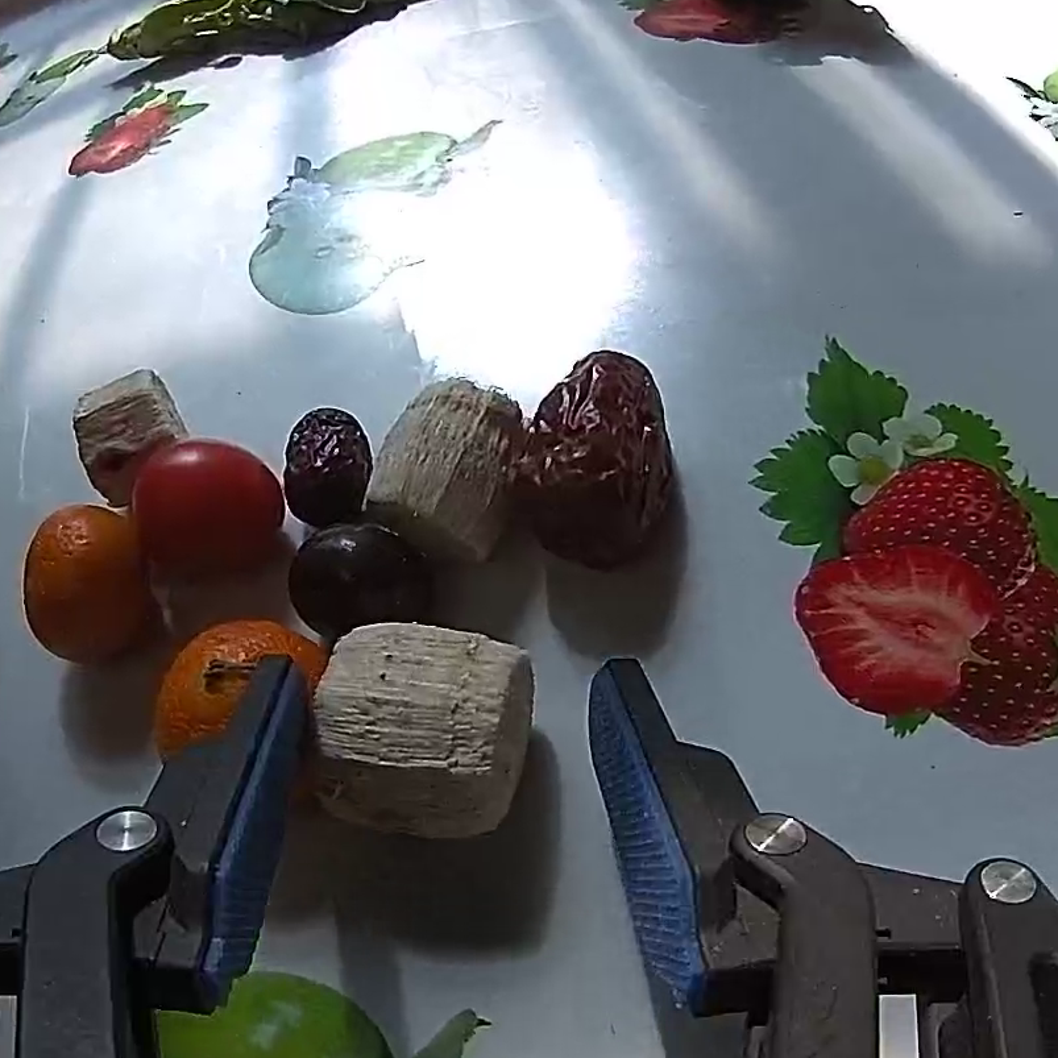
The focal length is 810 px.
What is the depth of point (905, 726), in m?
0.116
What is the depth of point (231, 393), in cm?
20.8
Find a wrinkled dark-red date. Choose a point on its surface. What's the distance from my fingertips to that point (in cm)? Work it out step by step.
Where the fingertips would meet: at (449, 688), depth ≈ 12.9 cm
Wrinkled dark-red date: at (597, 463), depth ≈ 13.8 cm
Forward = object depth - fingertip depth = 13.8 - 12.9 = 0.9 cm
Right of the fingertips ≈ 2.6 cm
Down from the fingertips ≈ -3.7 cm
Straight-line distance = sqrt(forward^2 + right^2 + down^2) = sqrt(0.9^2 + 2.6^2 + (-3.7)^2) = 4.6 cm
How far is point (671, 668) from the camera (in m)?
0.136
